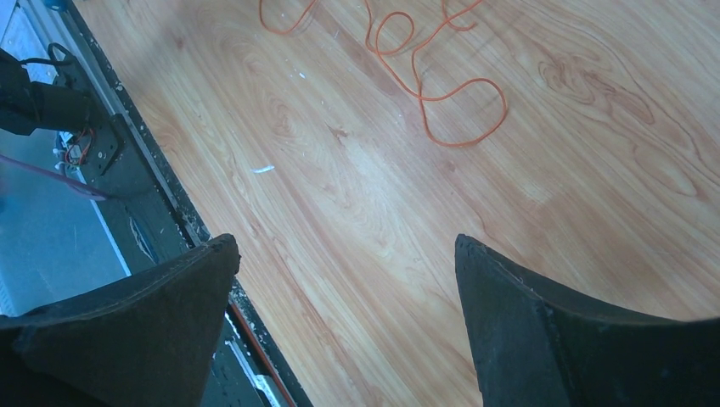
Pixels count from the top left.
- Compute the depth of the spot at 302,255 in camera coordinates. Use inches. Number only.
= 14.6
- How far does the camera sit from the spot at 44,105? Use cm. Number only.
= 47.5
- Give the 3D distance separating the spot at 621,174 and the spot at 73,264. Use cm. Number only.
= 71.9
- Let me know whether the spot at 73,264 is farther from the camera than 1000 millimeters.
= no
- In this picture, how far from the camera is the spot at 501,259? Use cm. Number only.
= 11.2
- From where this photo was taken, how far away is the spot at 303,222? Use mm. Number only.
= 369
